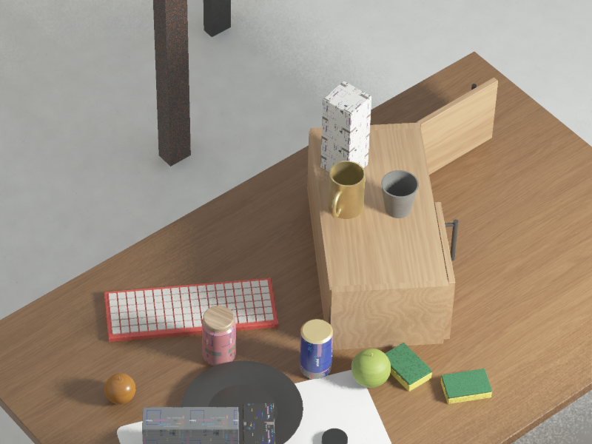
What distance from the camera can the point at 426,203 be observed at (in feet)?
16.40

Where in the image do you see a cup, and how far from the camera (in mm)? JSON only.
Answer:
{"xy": [399, 192], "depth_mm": 4992}

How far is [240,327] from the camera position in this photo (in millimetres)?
4985

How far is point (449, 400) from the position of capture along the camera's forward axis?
4.86 meters

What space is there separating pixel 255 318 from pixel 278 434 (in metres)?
0.31

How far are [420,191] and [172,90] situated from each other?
3.975ft

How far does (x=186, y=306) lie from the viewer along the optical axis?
501.6 cm

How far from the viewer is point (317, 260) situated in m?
5.09

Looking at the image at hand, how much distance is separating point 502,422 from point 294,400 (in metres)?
0.43

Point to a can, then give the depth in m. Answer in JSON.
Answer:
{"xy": [316, 348], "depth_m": 4.829}

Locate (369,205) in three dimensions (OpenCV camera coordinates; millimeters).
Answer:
(155, -35, 4994)

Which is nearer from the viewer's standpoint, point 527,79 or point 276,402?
point 276,402

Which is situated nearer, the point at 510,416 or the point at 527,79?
the point at 510,416

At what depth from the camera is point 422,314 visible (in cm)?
490.3

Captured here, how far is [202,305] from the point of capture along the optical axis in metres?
5.02

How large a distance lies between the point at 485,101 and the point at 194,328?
856 millimetres

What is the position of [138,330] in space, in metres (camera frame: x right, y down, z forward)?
(-0.330, 0.227, 4.972)

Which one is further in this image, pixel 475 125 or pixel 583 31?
pixel 583 31

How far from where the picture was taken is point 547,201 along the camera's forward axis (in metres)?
5.26
